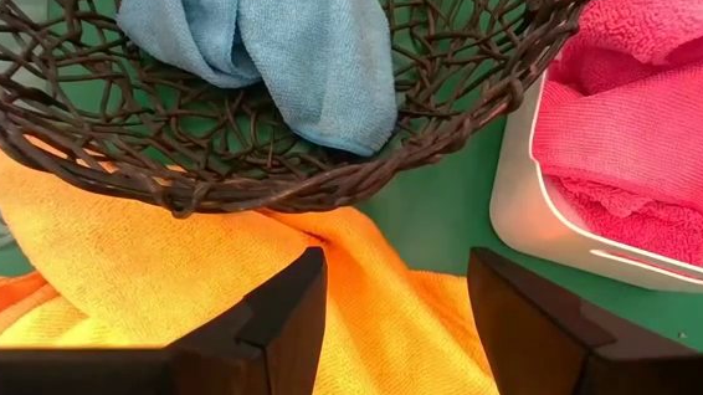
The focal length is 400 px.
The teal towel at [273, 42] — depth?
211 mm.
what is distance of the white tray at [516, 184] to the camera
It's 200 mm away.
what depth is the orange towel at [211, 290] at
It's about 192 mm away.
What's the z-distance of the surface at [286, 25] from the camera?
It's 210 mm away.
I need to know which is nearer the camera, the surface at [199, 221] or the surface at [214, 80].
the surface at [199, 221]
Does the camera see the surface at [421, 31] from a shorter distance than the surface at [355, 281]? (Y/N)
N
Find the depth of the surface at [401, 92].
266 mm.
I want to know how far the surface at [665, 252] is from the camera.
About 222 mm from the camera.
